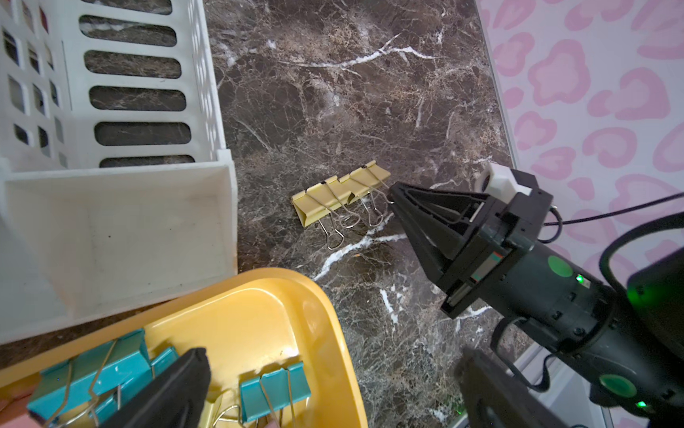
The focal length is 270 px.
[request] Am I right that the spot at pixel (25, 109) is closer to the camera than the spot at pixel (317, 232), or not? (Y/N)
[reply] Y
[request] Am I right that the spot at pixel (386, 246) is closer to the camera than the spot at pixel (436, 97), or not? (Y/N)
[reply] Y
[request] Am I right that the spot at pixel (67, 48) is closer to the camera than the spot at pixel (610, 114), or not? (Y/N)
[reply] Y
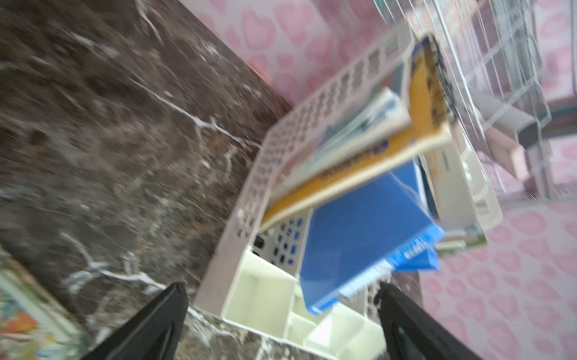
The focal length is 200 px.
[request] Am I right that the spot at pixel (96, 196) is closer to the camera than the spot at pixel (174, 223), or not? (Y/N)
[reply] Y
[request] Am I right that the spot at pixel (141, 263) is closer to the camera than the spot at pixel (398, 306), or not? (Y/N)
[reply] N
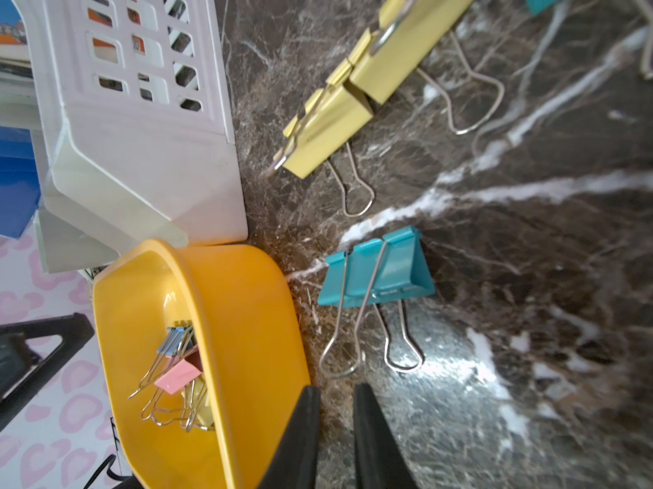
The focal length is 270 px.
[request] Am I right that the spot at pixel (137, 467) is closer to the camera than the spot at pixel (377, 326), or not? (Y/N)
[reply] N
[request] Am I right that the spot at pixel (342, 75) is closer to the camera than the spot at pixel (54, 431), or not? (Y/N)
[reply] Y
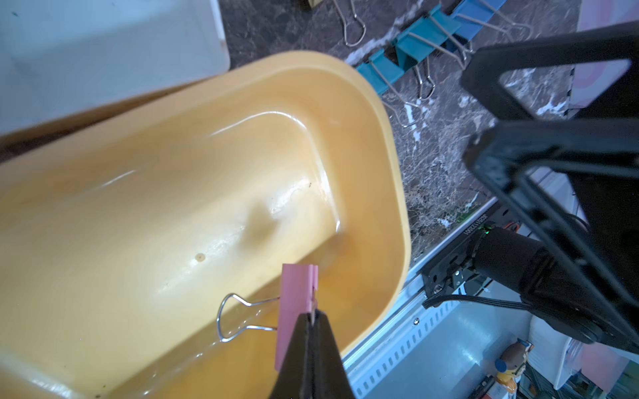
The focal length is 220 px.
[request] Am I right that the spot at pixel (51, 119) is closer to the camera than the spot at pixel (466, 258), or not? (Y/N)
[reply] Y
[request] Am I right that the spot at pixel (294, 253) is closer to the camera than the spot at pixel (357, 155), or not? (Y/N)
[reply] N
